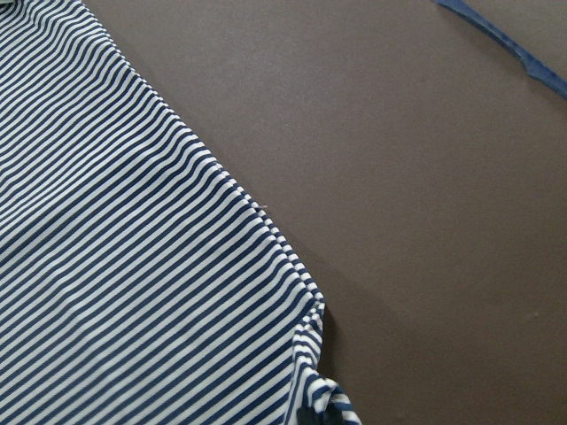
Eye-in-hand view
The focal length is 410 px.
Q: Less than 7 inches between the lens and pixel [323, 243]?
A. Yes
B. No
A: B. No
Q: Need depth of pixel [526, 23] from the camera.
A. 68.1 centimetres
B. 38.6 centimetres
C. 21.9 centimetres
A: C. 21.9 centimetres
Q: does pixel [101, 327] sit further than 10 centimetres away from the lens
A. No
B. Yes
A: B. Yes
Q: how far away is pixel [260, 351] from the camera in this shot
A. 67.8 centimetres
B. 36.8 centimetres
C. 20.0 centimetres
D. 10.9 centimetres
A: C. 20.0 centimetres
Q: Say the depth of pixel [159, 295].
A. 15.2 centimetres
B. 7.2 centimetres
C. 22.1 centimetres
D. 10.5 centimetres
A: C. 22.1 centimetres
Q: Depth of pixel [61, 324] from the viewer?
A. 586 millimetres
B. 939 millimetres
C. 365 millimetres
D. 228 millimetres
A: D. 228 millimetres
